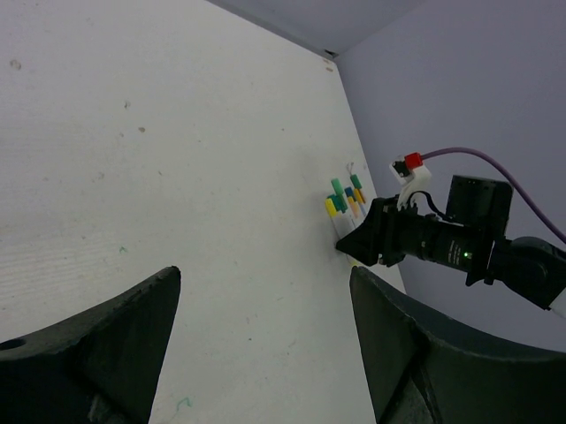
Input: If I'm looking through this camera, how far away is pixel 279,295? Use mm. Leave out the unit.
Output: 438
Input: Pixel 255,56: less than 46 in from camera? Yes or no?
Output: Yes.
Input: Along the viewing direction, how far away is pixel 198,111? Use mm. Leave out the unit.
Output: 413
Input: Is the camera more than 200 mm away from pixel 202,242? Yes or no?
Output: Yes.
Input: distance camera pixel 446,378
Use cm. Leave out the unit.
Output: 6.6
